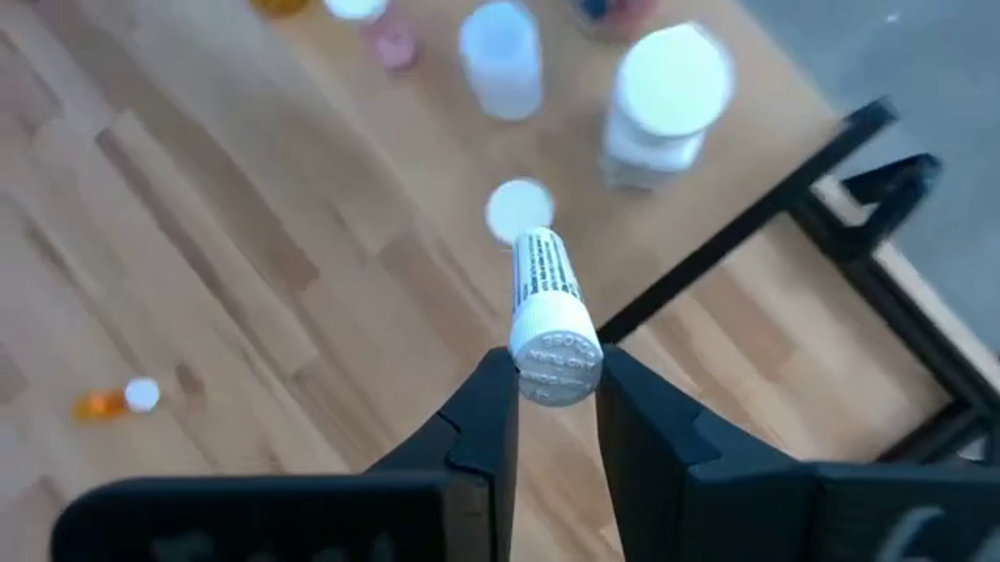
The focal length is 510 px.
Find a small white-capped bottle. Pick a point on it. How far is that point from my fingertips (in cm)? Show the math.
Where the fingertips would meet: at (559, 368), depth ~ 10.9 cm
Small white-capped bottle: at (519, 206), depth ~ 20.3 cm
Ahead = object depth - fingertip depth = 20.3 - 10.9 = 9.4 cm
Right of the fingertips ~ -0.7 cm
Down from the fingertips ~ -4.9 cm
Straight-line distance = sqrt(ahead**2 + right**2 + down**2) = sqrt(9.4**2 + (-0.7)**2 + (-4.9)**2) = 10.6 cm
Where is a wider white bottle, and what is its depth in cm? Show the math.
Position in the image: (667, 97)
Opposite edges: (613, 92), (718, 117)
Size in pixels = sqrt((718 - 613)**2 + (117 - 92)**2) = 108 px
Real size ~ 3.8 cm
Depth = focal length * real size / size in pixels = 510 * 3.8 / 108 = 17.9 cm
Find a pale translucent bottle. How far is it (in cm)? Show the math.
Position in the image: (500, 61)
Opposite edges: (461, 60), (541, 60)
Size in pixels = 541 - 461 = 80 px
Real size ~ 3.4 cm
Depth = focal length * real size / size in pixels = 510 * 3.4 / 80 = 21.7 cm
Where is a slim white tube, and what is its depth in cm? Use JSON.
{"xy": [547, 319], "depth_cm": 10.2}
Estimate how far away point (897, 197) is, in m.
0.357
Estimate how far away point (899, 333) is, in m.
0.387
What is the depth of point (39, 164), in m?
0.446
